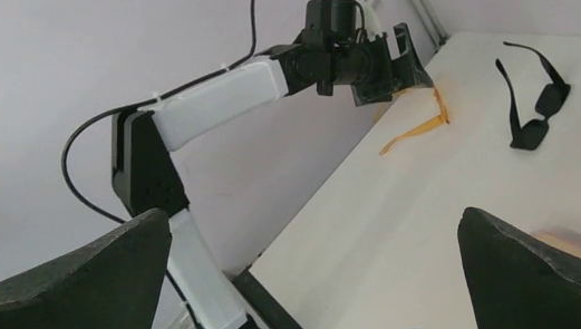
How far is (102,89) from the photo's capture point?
80.3cm

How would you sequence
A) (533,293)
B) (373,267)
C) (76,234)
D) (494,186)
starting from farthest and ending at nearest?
(76,234)
(373,267)
(494,186)
(533,293)

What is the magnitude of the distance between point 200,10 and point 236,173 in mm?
315

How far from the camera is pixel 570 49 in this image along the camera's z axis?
808 mm

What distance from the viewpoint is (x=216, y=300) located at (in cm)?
63.2

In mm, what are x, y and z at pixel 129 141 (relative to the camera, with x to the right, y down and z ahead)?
(-172, -25, 526)

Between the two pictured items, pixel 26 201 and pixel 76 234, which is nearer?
pixel 26 201

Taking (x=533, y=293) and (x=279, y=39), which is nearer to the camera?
(x=533, y=293)

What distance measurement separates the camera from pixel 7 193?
0.783 meters

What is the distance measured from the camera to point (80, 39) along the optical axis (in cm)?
77.3

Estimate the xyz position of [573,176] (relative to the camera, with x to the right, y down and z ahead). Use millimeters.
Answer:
(399, 18, 649)

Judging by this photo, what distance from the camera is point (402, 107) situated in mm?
995

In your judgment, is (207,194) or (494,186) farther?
(207,194)

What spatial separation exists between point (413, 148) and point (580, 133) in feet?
0.948

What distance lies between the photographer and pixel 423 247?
73.4 cm

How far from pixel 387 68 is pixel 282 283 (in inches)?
16.79

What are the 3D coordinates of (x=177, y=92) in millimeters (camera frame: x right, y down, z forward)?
(-132, -86, 577)

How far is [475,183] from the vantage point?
0.751 meters

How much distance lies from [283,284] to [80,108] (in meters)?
0.459

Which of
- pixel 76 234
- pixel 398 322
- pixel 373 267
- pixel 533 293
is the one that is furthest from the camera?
pixel 76 234

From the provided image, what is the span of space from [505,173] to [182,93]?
19.52 inches

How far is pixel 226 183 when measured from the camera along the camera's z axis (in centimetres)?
96.2

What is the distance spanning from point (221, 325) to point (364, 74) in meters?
0.402
